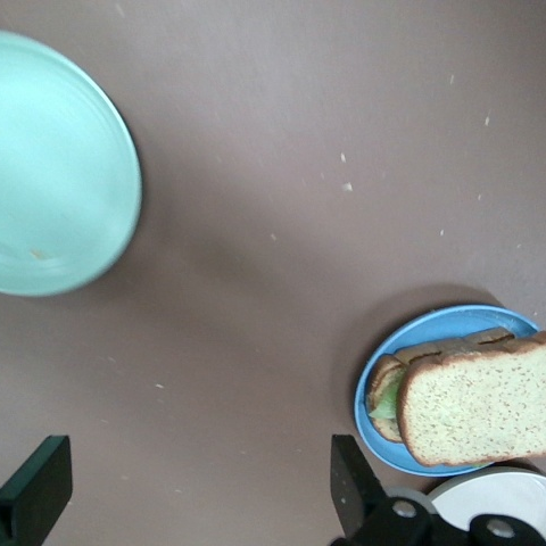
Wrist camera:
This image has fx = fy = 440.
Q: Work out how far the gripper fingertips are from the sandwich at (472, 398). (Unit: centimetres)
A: 31.0 cm, roughly.
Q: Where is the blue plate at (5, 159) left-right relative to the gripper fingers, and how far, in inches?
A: 6.8 in left, approximately.
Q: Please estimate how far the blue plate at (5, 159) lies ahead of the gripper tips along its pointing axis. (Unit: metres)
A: 0.203 m or so.
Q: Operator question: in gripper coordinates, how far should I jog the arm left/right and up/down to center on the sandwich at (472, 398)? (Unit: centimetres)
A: Go 22.0 cm right and 6.1 cm down.
